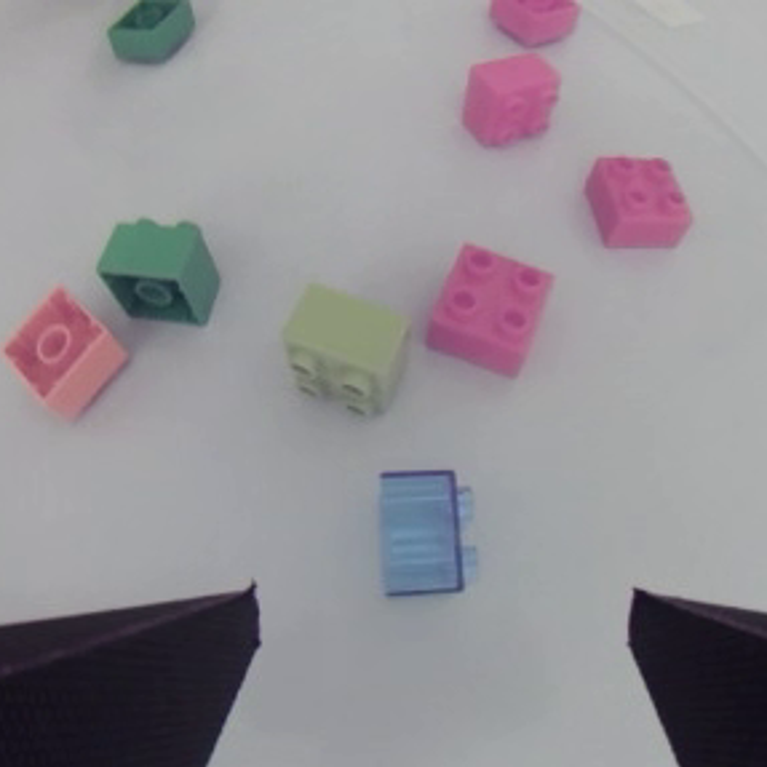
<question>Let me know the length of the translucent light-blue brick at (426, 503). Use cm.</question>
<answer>I'd guess 3 centimetres.</answer>
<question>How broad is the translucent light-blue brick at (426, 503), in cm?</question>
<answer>Probably around 2 centimetres.</answer>
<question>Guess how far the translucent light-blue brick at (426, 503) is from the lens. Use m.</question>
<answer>0.15 metres from the camera.</answer>
